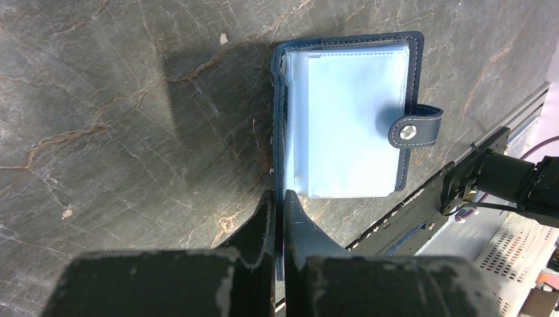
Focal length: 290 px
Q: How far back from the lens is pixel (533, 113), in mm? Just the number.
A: 568
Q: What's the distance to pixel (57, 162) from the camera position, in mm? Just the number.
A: 116
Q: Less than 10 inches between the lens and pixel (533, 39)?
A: No.
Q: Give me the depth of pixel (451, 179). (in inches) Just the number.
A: 15.1
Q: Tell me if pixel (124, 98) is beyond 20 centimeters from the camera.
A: No.
